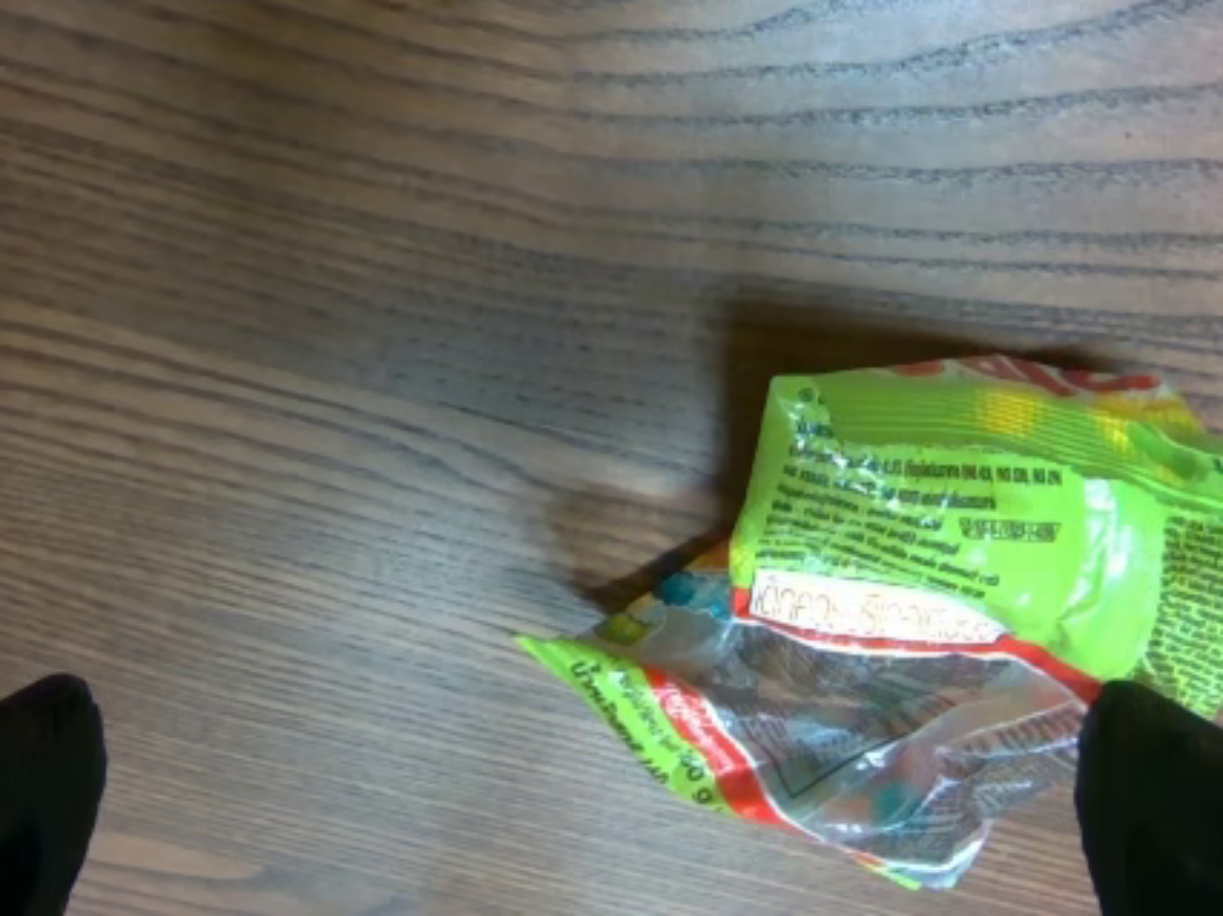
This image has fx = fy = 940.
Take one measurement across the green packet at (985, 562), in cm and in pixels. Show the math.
Real size ~ 12.7 cm
Edge pixels: (739, 814), (1161, 383)
Size in pixels = sqrt((1161 - 739)**2 + (814 - 383)**2) = 603 px
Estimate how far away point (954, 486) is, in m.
0.159
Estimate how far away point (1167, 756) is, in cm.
7.8
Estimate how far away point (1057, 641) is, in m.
0.172
